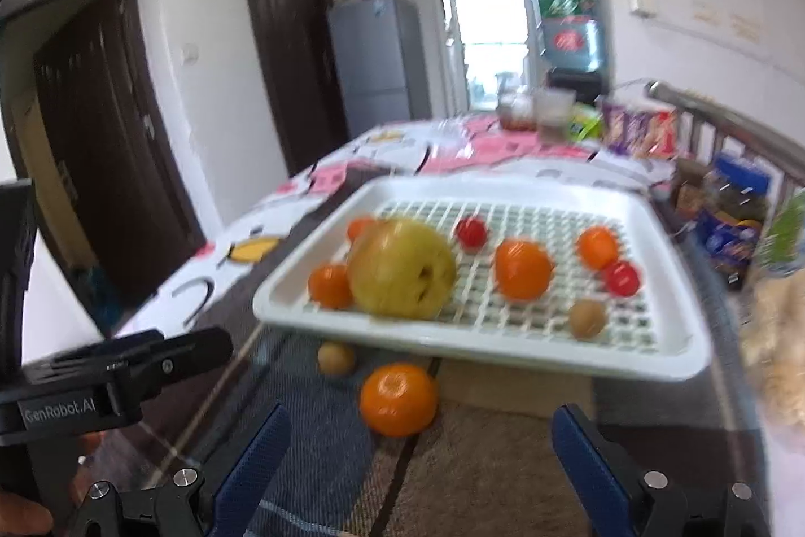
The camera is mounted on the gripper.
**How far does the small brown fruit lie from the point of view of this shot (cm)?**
19.4 cm

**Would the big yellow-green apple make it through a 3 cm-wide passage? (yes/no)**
No

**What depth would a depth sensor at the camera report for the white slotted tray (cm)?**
18.0 cm

